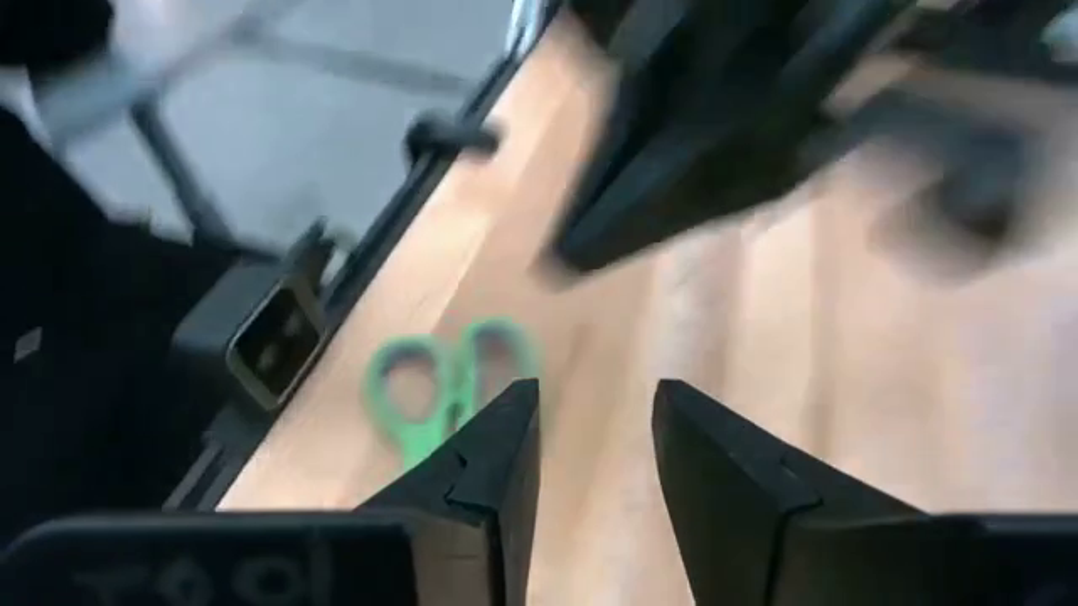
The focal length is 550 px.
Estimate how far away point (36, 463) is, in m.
0.393
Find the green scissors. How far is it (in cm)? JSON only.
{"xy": [421, 435], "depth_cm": 22.9}
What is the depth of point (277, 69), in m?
2.038
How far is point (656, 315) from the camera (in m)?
0.277
